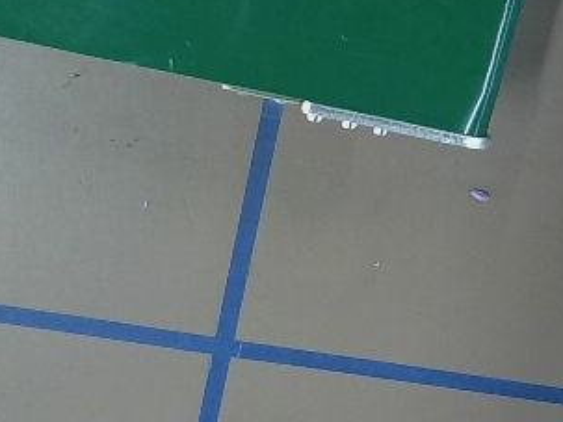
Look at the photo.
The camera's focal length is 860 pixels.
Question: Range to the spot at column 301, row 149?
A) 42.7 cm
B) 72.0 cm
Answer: A

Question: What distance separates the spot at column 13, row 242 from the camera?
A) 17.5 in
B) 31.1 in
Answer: A

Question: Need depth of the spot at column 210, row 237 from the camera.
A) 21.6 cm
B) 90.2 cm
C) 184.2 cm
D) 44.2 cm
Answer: D

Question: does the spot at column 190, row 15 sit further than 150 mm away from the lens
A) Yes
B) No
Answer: A

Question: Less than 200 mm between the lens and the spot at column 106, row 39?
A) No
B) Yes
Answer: A

